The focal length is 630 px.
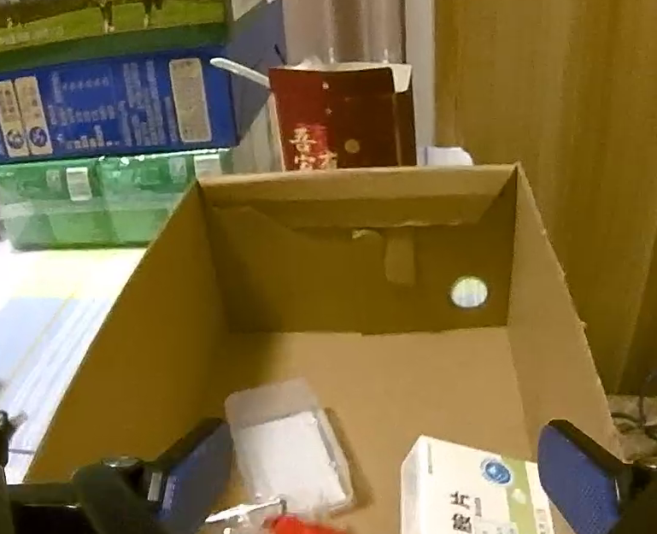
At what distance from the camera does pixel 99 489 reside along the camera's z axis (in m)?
0.08

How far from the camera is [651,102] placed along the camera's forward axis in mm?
674

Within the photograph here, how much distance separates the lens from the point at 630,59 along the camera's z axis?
2.127 feet

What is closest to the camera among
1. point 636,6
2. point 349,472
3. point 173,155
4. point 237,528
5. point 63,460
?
point 63,460

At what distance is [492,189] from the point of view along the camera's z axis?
39.0 cm

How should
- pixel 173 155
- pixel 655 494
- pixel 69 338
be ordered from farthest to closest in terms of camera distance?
pixel 173 155
pixel 69 338
pixel 655 494

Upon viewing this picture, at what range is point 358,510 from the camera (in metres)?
0.34

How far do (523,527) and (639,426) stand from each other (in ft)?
1.82

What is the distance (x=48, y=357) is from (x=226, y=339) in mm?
152

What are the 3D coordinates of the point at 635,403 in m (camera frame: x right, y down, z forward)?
(0.412, 0.185, 0.784)

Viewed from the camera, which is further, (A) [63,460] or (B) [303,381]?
(B) [303,381]

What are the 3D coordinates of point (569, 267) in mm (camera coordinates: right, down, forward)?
(318, 0, 809)

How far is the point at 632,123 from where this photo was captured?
0.69 meters

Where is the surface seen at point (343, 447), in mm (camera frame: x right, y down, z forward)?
(8, 109, 378)

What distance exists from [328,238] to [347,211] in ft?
0.08

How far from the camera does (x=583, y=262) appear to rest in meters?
0.80

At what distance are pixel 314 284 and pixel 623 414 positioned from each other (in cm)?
53.5

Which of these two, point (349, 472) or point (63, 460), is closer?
point (63, 460)

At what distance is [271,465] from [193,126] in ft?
0.98

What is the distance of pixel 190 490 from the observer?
0.10 m

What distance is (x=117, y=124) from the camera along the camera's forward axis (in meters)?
0.54

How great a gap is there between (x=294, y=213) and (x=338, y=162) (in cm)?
10.6

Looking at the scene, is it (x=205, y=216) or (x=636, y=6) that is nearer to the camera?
(x=205, y=216)
